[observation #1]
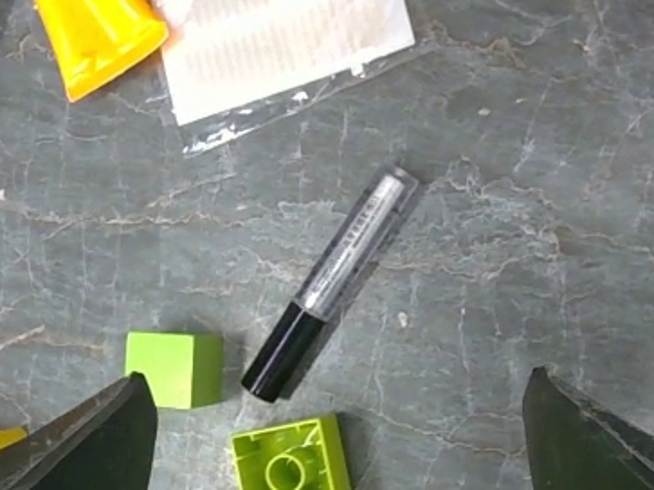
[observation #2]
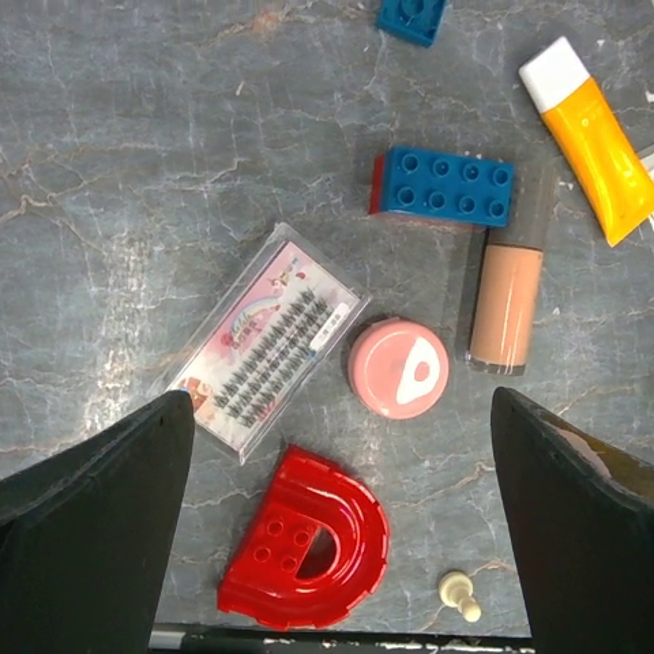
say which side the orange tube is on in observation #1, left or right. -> left
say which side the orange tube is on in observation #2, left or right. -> right
